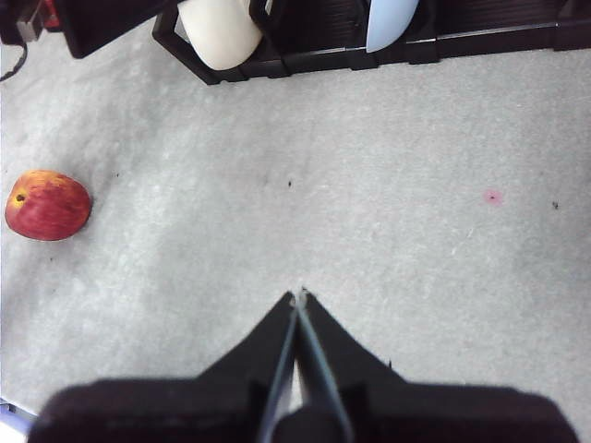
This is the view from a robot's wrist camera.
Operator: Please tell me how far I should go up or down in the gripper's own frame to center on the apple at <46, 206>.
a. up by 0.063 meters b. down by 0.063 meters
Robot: b
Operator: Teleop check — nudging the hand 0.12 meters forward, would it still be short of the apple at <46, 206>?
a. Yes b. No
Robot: a
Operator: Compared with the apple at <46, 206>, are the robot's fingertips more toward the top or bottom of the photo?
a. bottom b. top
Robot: a
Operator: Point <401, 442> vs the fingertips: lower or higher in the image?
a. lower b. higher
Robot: a
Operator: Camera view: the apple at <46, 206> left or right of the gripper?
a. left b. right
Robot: a
